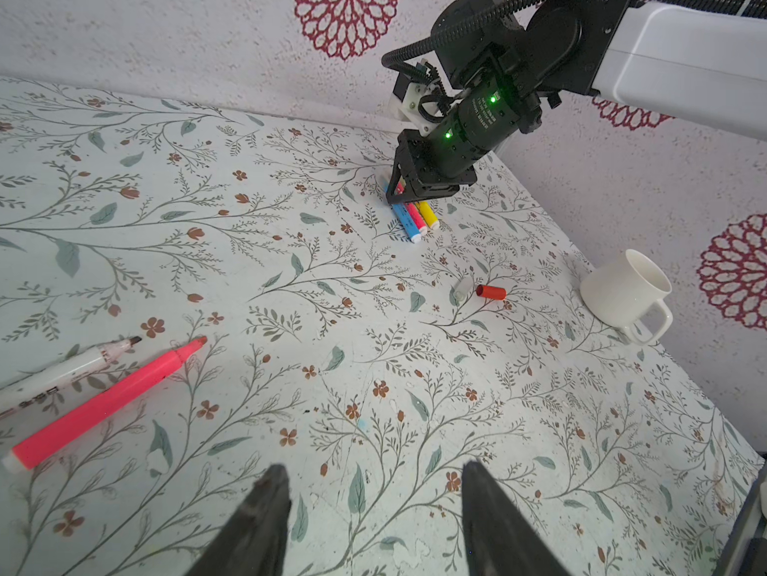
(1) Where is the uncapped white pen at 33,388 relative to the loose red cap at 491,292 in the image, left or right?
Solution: left
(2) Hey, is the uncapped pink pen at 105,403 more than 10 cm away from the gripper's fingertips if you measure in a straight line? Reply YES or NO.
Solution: YES
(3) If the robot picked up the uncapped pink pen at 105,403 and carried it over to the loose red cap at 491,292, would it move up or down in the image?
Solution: up
